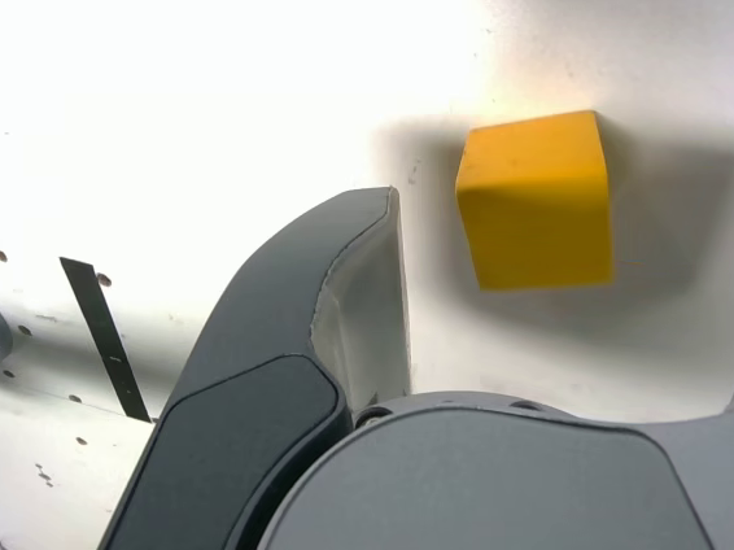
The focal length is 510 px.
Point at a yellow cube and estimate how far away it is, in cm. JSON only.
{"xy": [538, 200], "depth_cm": 13.8}
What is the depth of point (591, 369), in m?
0.228
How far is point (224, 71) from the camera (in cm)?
18.1
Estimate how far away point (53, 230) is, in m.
0.254
